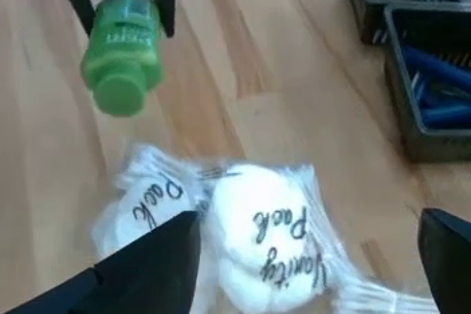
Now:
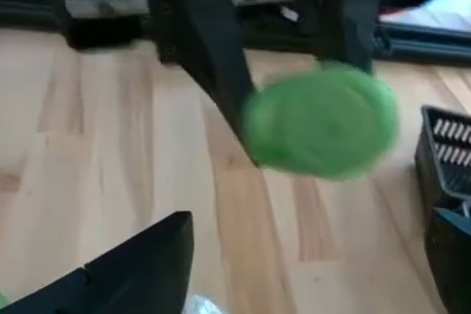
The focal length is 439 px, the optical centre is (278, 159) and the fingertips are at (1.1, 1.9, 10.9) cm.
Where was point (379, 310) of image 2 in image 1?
[318, 127]
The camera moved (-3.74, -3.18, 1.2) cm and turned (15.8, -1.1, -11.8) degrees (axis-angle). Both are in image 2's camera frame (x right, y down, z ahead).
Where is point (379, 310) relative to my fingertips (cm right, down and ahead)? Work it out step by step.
Same point in image 1: (318, 127)
Lens distortion: small
Corrected for the turn = (318, 127) rotated by (-15.8, 1.1, 11.8) degrees = (321, 259)
Shift in x = 321 − 379 = -58 px
Pixels from centre = 321 − 278 = 43 px
Depth = (focal length × move right − pixels from centre × move ahead) ÷ shift = (439 × (-3.74) − 43 × 1.2) ÷ (-58) = (-1641.86 − 51.6) ÷ (-58) = -1693.46 ÷ (-58) = 29.2 cm
Right of the camera = (x − centre x) × depth ÷ focal length = (379 − 278) × 29.2 ÷ 439 = 6.7 cm
Down from the camera = (y − centre y) × depth ÷ focal length = (310 − 159) × 29.2 ÷ 439 = 10.0 cm
From the fingertips = (right, down, depth) − fingertips = (6.7, 10.0, 29.2) − (1.1, 1.9, 10.9) = (5.6, 8.1, 18.3) cm
Is that point where the fingertips would close? no
